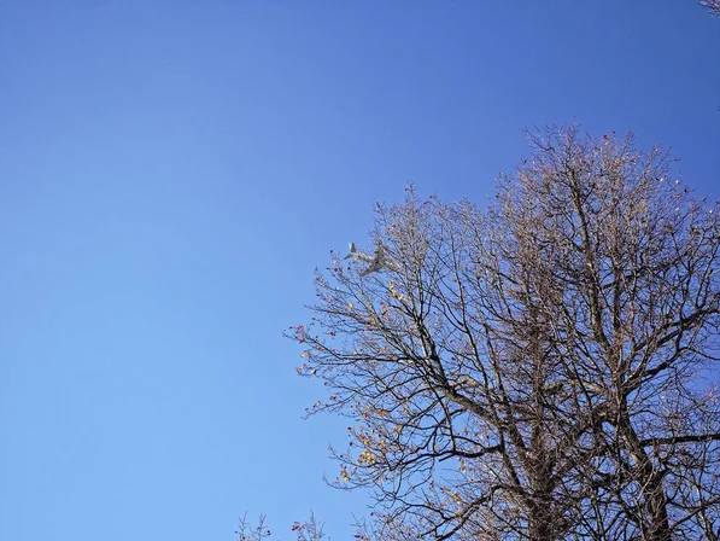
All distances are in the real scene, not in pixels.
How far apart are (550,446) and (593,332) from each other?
1.75 m

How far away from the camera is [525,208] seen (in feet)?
31.9

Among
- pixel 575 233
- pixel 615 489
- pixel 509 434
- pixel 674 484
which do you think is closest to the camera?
pixel 615 489

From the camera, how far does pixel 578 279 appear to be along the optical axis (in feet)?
27.0

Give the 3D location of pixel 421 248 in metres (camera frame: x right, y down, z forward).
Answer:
(0.97, -0.35, 9.79)

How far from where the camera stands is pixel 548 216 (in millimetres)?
9494

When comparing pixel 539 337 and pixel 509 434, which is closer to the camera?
pixel 539 337

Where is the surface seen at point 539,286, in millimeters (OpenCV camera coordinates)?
(1974, 179, 6849)

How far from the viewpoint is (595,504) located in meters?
5.15

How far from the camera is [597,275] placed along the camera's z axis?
7.79 meters

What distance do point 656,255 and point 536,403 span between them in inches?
137

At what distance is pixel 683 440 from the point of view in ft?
22.1

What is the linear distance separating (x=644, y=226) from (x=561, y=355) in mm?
3476

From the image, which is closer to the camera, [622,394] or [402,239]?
[622,394]

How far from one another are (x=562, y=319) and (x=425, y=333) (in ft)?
9.29

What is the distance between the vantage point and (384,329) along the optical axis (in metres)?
9.63

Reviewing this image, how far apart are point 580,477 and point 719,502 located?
1.93 m

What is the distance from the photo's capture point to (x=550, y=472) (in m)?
6.19

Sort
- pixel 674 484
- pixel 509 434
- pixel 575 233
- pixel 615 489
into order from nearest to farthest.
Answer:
1. pixel 615 489
2. pixel 674 484
3. pixel 509 434
4. pixel 575 233

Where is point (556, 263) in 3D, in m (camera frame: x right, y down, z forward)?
(2.59, -0.09, 8.21)

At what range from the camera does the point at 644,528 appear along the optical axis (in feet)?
17.9

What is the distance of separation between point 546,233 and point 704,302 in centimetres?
220
